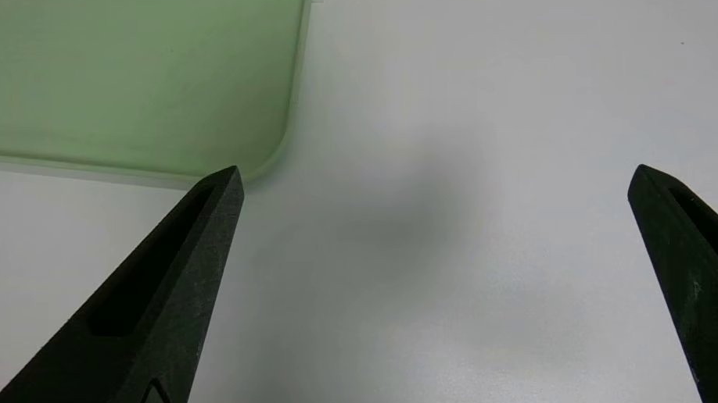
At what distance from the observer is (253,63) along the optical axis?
0.28 metres

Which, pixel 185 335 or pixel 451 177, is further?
pixel 451 177

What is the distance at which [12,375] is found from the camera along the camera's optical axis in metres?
0.26

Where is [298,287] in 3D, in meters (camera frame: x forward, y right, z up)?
(0.259, -0.030, -0.043)

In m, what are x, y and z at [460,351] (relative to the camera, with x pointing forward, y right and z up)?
(0.247, 0.050, -0.074)

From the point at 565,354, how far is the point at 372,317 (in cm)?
9.7

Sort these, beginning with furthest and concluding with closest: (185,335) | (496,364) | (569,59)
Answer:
1. (569,59)
2. (496,364)
3. (185,335)

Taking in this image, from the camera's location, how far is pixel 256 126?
0.892 ft

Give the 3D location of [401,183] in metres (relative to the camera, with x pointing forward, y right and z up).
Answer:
(0.263, 0.022, 0.009)

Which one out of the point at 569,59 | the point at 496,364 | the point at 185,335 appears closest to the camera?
the point at 185,335

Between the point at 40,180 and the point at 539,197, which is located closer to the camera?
the point at 539,197

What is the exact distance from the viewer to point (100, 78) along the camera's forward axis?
0.925 ft

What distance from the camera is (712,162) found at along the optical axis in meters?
0.25

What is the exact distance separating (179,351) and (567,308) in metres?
0.21

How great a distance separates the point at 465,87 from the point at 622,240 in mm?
113

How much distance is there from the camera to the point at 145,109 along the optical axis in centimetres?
27.7

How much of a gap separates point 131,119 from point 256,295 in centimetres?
11.6

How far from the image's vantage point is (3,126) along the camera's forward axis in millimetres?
282

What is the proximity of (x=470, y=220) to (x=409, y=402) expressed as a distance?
0.311ft

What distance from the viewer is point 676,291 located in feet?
0.29

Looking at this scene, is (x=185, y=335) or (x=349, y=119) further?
(x=349, y=119)

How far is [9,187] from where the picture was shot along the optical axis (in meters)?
0.28

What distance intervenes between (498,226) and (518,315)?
0.05 m
